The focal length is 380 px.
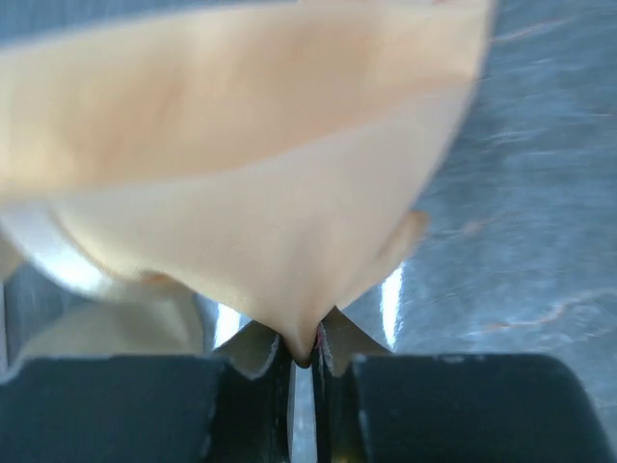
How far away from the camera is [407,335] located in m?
0.377

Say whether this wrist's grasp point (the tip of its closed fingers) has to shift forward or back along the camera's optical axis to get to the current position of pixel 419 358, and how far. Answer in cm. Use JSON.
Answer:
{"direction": "back", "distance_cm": 11.5}

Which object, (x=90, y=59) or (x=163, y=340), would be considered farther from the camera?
(x=163, y=340)

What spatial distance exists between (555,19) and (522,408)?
41.4cm

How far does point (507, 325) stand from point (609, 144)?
18.8 cm

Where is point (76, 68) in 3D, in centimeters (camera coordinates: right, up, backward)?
(-19.4, 13.9, -31.4)

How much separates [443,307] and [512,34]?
0.259 m

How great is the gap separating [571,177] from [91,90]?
1.413 feet

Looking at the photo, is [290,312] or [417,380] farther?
[290,312]

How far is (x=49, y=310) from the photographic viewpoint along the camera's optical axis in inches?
16.88

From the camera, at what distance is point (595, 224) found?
343 millimetres

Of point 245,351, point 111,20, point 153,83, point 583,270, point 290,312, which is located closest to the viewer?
point 245,351

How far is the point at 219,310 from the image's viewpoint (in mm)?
401

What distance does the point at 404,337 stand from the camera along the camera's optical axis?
37.8 centimetres

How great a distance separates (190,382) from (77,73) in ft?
1.201

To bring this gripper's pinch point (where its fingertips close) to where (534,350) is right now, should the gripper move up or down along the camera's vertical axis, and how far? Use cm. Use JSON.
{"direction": "down", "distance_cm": 9.4}

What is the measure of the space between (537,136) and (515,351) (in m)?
0.205

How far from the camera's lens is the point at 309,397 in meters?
0.398

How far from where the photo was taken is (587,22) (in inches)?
12.86

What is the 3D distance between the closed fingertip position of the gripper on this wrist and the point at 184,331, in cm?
26.8

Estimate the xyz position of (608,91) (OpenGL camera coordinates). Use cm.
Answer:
(26.7, 12.5, -33.0)

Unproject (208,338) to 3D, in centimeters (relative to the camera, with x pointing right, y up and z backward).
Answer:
(-10.6, -11.4, -40.6)

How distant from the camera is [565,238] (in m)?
0.348

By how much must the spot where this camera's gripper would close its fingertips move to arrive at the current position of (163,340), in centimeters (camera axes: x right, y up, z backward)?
(-13.5, -8.2, -21.0)

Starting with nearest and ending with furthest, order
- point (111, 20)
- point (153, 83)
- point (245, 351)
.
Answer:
point (245, 351) → point (153, 83) → point (111, 20)

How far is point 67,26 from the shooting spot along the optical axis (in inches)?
15.42
